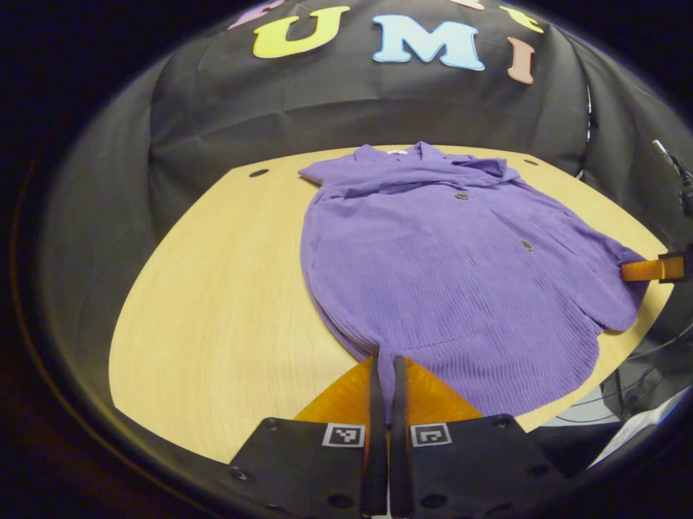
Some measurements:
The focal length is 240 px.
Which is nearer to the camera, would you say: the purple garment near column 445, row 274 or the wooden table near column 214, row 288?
The purple garment.
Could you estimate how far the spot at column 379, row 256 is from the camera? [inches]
10.0 inches.
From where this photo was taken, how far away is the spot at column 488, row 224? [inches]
10.8 inches.
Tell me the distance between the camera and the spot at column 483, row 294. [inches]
7.5 inches.
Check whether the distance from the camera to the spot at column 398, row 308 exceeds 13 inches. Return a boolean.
False
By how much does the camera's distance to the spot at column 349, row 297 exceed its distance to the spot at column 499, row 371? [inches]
3.4 inches.
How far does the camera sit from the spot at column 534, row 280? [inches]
7.4 inches.
